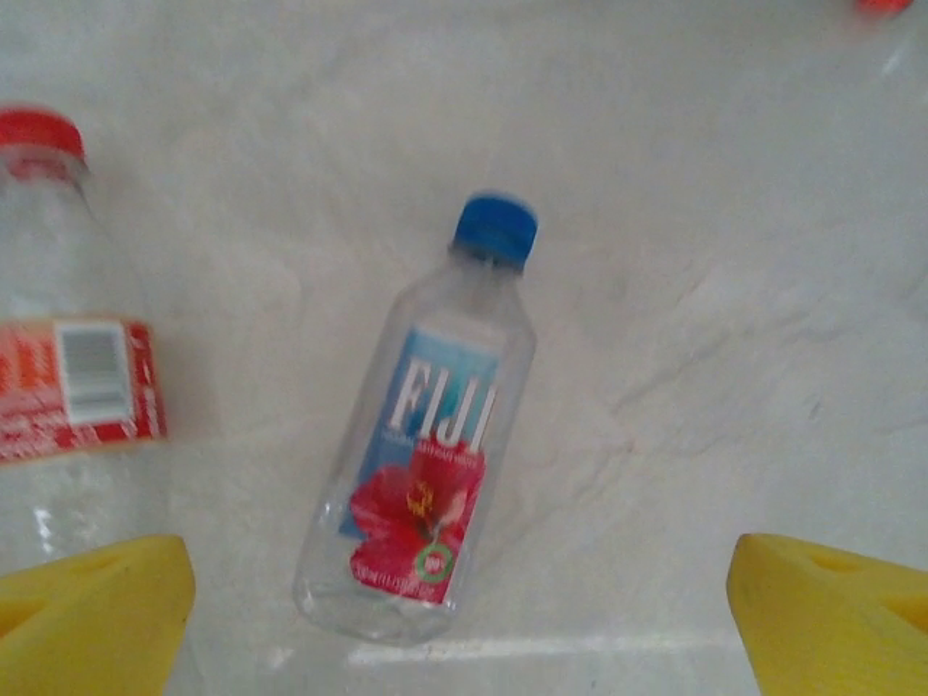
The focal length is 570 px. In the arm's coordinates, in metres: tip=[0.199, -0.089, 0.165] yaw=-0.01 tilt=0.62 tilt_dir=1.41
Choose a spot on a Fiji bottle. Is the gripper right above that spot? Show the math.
Fiji bottle: pixel (421, 464)
Spot straight below the gripper: (429, 503)
Offset right in the picture ≈ -0.002 m
Offset up in the picture ≈ 0.012 m
Picture right, in the arm's axes = (cos(yaw), sin(yaw)) = (cos(-0.01), sin(-0.01)) = (1.000, -0.010)
Picture up, in the arm's axes = (-sin(yaw), cos(yaw)) = (0.010, 1.000)
Move = offset right × picture right + offset up × picture up = -0.002 × (1.000, -0.010) + 0.012 × (0.010, 1.000) = (-0.002, 0.012) m
New position = tip + move = (0.199, -0.089) + (-0.002, 0.012) = (0.197, -0.077) m
Length of the move = √((-0.002)² + 0.012²) = 0.012 m
Lined up (within 0.02 m)? 0.012 < 0.02, so yes
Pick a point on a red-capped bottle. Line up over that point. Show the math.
Red-capped bottle: pixel (73, 392)
Spot straight below the gripper: (429, 503)
Offset right in the picture ≈ -0.112 m
Offset up in the picture ≈ 0.036 m
Picture right, in the arm's axes = (cos(yaw), sin(yaw)) = (cos(-0.01), sin(-0.01)) = (1.000, -0.010)
Picture up, in the arm's axes = (-sin(yaw), cos(yaw)) = (0.010, 1.000)
Move = offset right × picture right + offset up × picture up = -0.112 × (1.000, -0.010) + 0.036 × (0.010, 1.000) = (-0.112, 0.037) m
New position = tip + move = (0.199, -0.089) + (-0.112, 0.037) = (0.087, -0.052) m
Length of the move = √((-0.112)² + 0.037²) = 0.118 m
Already lined up (within 0.02 m)? 0.118 ≥ 0.02, so no
